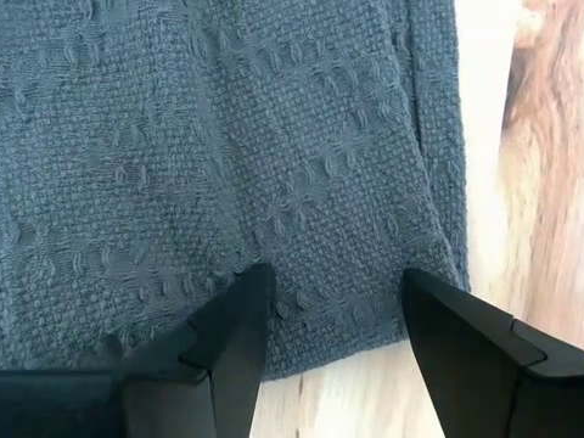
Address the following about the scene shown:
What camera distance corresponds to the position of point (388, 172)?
105mm

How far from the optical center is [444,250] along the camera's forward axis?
104mm

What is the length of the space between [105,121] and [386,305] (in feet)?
0.287

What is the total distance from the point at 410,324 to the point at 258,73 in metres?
0.076

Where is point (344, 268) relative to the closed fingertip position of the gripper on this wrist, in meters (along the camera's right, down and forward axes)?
(0.000, -0.006, -0.005)

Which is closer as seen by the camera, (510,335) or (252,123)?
(510,335)

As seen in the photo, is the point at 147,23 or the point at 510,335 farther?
the point at 147,23

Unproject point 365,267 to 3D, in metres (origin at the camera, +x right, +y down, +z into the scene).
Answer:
(0.020, 0.013, 0.104)

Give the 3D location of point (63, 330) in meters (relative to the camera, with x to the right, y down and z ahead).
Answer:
(-0.056, 0.028, 0.099)

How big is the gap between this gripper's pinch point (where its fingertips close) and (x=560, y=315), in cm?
6.3

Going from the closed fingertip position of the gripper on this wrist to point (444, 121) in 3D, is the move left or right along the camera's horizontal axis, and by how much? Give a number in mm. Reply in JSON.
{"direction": "right", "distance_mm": 27}

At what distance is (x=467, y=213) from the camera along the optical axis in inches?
4.14

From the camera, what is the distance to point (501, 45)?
0.337ft

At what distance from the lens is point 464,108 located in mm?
104

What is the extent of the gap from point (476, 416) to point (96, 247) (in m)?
0.093

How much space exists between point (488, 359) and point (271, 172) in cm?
6.6

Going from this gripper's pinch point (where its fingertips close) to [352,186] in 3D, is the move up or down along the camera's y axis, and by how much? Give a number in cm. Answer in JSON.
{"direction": "up", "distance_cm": 2.8}

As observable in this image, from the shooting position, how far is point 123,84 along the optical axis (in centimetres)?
10.2

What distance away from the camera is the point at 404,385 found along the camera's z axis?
0.349 ft

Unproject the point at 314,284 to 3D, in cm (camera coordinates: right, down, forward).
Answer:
(0.6, 1.7, 10.3)

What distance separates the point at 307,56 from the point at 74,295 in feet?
0.281

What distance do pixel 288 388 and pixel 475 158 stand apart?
0.079 meters

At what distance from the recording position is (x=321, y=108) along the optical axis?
0.105 meters

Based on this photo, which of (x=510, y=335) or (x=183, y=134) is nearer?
(x=510, y=335)

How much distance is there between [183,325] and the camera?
0.232 feet
